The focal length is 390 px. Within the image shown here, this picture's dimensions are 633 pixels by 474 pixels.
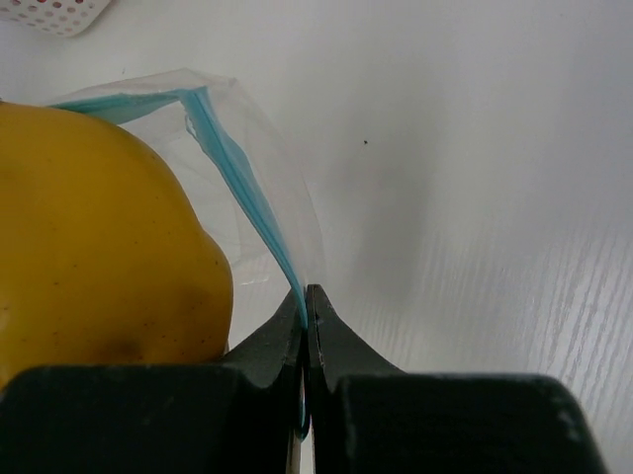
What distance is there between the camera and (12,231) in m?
0.06

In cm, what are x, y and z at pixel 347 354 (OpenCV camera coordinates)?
(0.7, 2.5, 8.5)

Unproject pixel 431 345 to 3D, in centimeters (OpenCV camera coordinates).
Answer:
(7.0, 6.4, 23.4)

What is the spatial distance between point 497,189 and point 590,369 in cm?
10.8

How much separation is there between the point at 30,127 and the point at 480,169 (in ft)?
0.70

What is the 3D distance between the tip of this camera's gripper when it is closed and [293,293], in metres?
0.02

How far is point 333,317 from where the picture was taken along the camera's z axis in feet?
0.36

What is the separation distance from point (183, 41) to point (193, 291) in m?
0.30

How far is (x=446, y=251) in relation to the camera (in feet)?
0.76

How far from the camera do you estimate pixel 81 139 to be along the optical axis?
0.07 metres

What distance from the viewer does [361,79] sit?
252mm

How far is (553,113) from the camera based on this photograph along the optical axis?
0.688ft

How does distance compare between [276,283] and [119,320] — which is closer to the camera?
[119,320]

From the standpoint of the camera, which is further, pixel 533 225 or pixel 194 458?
pixel 533 225

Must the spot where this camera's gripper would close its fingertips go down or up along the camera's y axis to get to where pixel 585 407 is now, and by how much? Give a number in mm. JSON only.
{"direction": "down", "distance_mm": 69}

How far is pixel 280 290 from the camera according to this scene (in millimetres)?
275

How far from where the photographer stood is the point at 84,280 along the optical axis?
0.07 meters

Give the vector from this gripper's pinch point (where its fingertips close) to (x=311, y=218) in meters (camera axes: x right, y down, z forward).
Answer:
(0.000, -0.035, 0.115)

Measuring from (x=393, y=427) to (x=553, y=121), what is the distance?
23.1 cm

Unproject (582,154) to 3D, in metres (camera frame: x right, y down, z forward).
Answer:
(0.142, -0.046, 0.204)

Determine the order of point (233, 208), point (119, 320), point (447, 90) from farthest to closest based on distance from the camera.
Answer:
point (233, 208)
point (447, 90)
point (119, 320)

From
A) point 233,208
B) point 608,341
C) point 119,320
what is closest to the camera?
point 119,320

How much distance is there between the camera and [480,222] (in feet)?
0.73

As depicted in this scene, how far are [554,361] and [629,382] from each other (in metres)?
0.03

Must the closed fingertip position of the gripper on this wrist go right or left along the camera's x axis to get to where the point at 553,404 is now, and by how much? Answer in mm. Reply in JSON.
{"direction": "right", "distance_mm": 24}

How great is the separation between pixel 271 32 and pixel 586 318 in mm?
271
